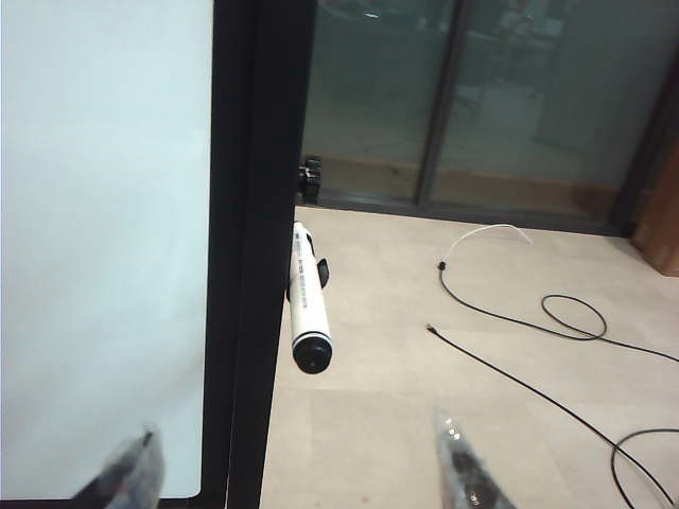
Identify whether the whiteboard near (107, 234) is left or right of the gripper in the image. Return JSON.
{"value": "left"}
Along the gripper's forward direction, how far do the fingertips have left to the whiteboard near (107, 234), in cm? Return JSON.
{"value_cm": 12.1}
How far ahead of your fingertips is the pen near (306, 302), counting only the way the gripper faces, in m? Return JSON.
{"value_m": 0.100}
